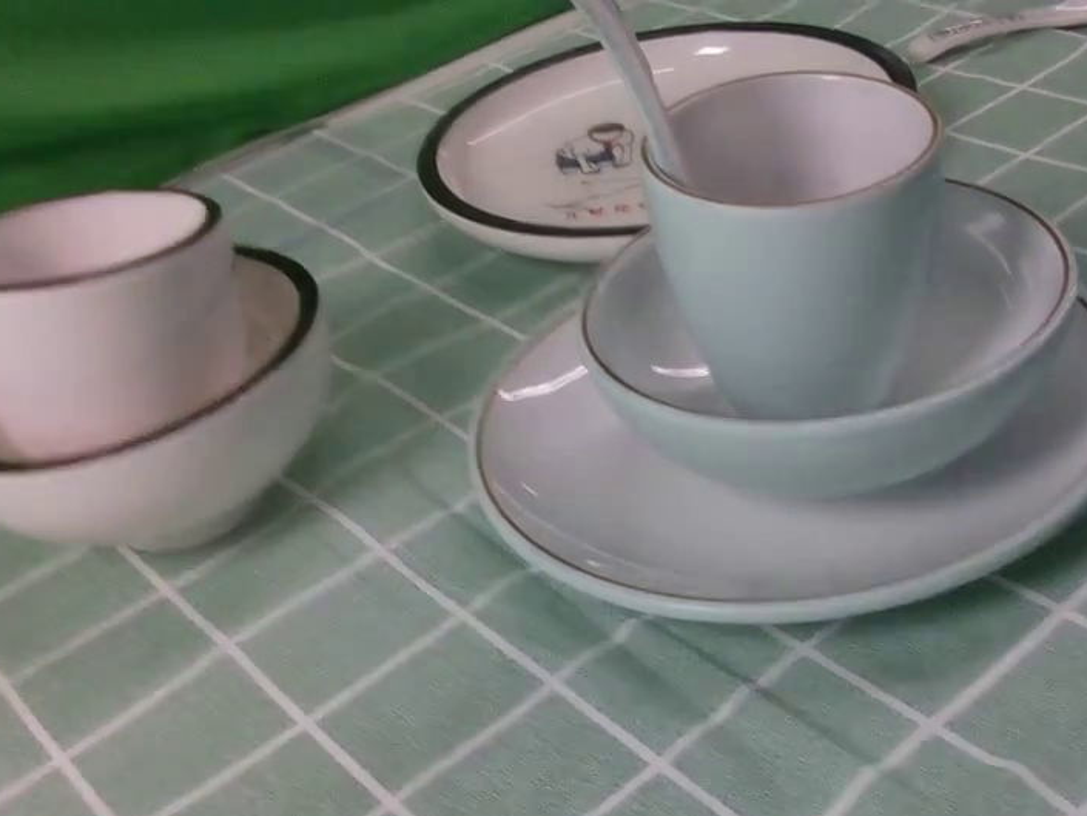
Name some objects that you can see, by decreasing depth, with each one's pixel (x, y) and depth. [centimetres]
- white plate: [540, 161]; 55.3 cm
- light blue bowl: [1002, 284]; 37.4 cm
- light blue cup: [794, 247]; 31.7 cm
- white spoon: [625, 51]; 31.7 cm

